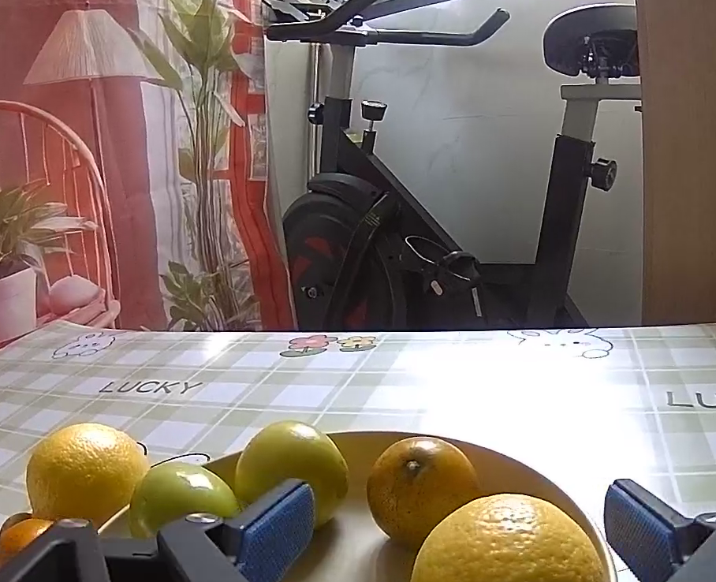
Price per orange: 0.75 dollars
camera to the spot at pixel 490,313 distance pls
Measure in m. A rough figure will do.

1.02 m

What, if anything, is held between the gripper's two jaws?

Nothing is gripped; the jaws are open.

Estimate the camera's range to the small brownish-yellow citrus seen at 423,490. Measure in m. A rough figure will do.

0.20 m

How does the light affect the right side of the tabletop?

A bright glare washes out much of the tablecloth's pattern there.

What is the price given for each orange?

Each orange costs 0.75 dollars.

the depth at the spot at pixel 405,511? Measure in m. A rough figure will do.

0.20 m

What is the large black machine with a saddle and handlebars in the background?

It is a stationary exercise bike.

